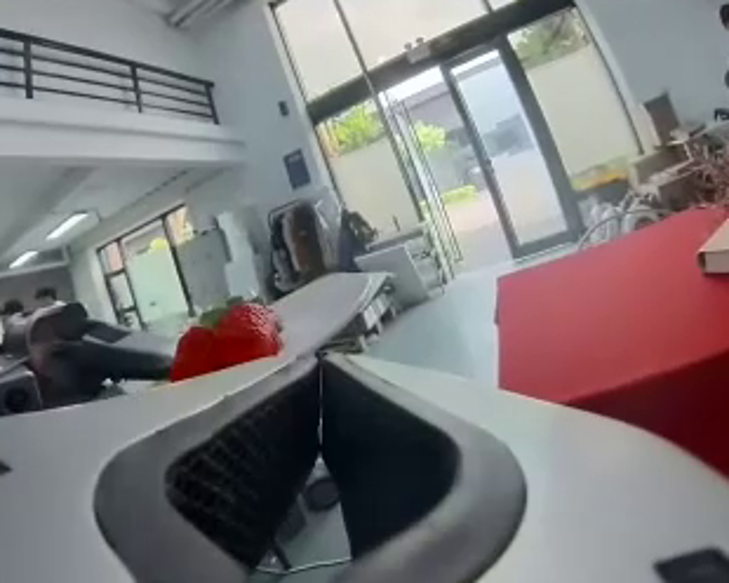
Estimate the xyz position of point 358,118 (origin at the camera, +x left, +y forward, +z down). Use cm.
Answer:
(4.6, 420.1, -220.1)

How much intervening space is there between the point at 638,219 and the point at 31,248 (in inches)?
307.58

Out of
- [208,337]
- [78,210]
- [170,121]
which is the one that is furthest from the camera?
[78,210]

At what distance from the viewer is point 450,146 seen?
401.7cm

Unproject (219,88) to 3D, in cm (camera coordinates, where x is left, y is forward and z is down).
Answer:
(211.5, 431.4, -288.7)

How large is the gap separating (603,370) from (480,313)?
270.7cm

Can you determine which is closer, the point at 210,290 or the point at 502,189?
the point at 502,189

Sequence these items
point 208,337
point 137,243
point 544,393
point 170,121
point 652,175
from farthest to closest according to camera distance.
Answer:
1. point 137,243
2. point 170,121
3. point 652,175
4. point 544,393
5. point 208,337

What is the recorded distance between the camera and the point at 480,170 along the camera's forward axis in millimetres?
3957

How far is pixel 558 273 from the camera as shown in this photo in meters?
0.994

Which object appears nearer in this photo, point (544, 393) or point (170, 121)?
point (544, 393)

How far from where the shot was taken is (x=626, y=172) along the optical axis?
10.181 feet

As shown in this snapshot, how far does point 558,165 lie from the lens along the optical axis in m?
3.639

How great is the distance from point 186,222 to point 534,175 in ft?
17.098

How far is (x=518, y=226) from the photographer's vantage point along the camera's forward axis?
4012 mm

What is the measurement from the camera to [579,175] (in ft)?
11.908

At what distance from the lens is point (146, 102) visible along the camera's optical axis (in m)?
3.426

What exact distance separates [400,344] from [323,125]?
9.943ft

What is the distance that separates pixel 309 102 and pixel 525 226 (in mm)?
3205

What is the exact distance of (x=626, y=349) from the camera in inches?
21.38

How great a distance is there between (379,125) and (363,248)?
158.9 cm

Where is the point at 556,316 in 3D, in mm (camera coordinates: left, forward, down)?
(-422, 771, 70)

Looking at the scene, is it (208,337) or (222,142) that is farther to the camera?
(222,142)
